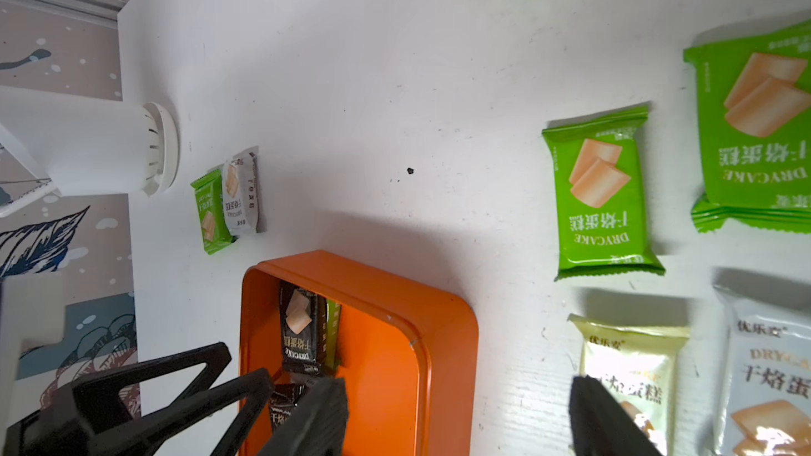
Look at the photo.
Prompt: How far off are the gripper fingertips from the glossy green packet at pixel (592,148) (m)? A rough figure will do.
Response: 0.14 metres

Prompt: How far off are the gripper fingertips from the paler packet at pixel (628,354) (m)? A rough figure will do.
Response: 0.13 metres

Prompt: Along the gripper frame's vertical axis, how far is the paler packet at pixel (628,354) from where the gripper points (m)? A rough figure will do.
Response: 0.06 metres down

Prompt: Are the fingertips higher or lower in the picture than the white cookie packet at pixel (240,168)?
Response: lower

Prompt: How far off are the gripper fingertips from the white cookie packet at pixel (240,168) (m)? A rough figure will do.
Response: 0.36 metres

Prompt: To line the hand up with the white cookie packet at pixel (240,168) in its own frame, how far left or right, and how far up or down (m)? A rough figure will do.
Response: 0.22 metres left, 0.07 metres down

